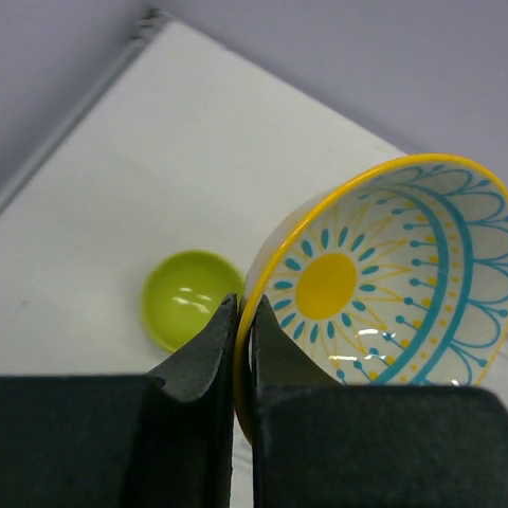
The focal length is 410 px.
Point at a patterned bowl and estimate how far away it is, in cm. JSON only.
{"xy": [391, 277], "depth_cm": 17.9}
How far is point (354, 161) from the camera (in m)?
0.65
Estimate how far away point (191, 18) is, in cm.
60.4
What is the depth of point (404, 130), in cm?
64.0
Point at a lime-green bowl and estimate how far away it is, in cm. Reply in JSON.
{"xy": [186, 288], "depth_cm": 47.1}
